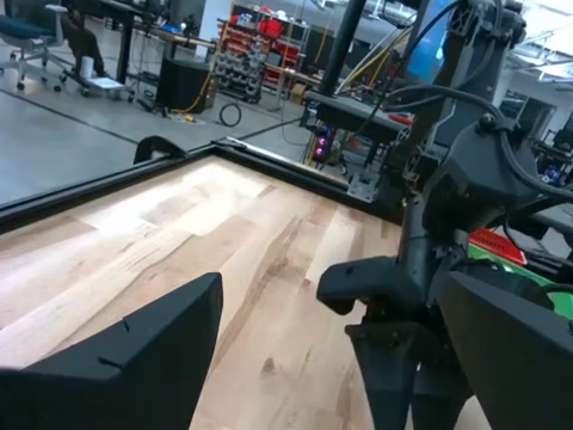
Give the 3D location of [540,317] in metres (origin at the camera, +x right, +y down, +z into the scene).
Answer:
(0.050, 0.020, 0.074)

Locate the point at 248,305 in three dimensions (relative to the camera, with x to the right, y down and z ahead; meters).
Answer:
(-0.036, 0.087, 0.376)

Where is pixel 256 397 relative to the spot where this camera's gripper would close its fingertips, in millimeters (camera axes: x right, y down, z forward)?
(-36, 112, 169)

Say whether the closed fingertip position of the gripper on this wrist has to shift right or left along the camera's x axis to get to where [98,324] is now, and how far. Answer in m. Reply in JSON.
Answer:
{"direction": "left", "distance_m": 0.159}

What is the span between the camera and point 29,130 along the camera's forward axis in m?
2.802

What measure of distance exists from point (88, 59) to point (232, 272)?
421.9cm

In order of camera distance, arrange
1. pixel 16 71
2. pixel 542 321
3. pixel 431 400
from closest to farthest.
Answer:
pixel 542 321 < pixel 431 400 < pixel 16 71

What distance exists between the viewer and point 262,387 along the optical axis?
28.8 centimetres

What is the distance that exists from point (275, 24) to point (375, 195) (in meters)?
3.880

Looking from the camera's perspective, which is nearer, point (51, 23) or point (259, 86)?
point (51, 23)

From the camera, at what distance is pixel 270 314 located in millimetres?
372

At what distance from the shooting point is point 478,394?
0.087 metres

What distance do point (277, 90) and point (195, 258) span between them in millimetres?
4308

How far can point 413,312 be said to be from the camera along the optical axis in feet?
0.781

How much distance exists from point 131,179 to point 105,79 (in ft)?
13.461

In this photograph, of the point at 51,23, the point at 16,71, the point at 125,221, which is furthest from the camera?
the point at 16,71

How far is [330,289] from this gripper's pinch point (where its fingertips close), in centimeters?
14.3

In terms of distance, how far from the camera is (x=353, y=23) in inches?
41.98

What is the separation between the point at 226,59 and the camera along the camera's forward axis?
4387 millimetres

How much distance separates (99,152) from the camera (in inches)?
111.96

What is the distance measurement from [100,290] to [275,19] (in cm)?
429.5

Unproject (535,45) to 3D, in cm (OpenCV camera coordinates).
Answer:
(226.8, -153.9, 342.6)

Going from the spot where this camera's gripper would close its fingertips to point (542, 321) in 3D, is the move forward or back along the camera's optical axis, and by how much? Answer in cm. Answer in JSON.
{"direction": "back", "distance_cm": 3.8}

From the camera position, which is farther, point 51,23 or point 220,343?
point 51,23

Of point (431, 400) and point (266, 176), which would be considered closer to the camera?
point (431, 400)

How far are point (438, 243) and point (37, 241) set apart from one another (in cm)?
35.9

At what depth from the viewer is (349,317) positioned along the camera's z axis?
0.407m
